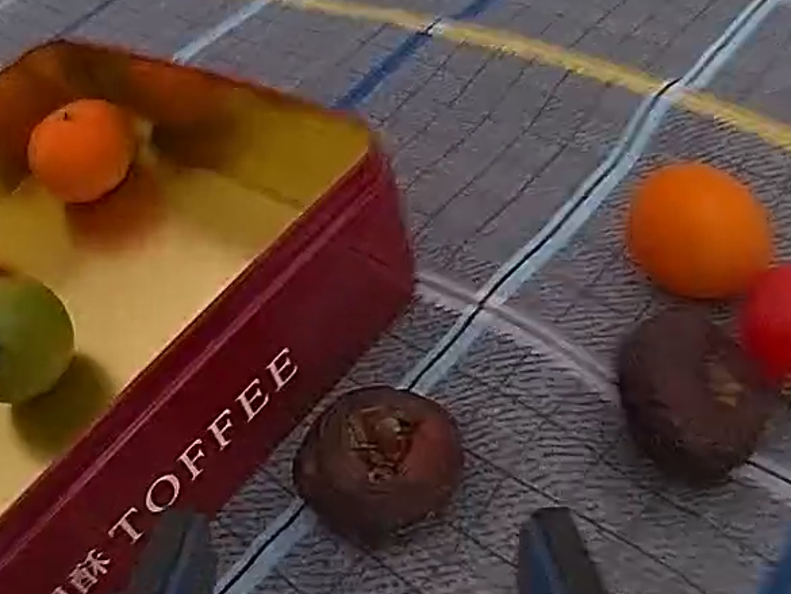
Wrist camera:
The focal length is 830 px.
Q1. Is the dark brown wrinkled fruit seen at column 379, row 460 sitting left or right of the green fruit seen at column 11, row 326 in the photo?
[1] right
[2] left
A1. [1] right

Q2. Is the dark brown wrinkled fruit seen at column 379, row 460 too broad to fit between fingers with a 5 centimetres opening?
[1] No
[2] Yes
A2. [1] No

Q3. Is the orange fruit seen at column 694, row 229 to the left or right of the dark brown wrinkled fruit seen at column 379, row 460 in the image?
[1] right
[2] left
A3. [1] right

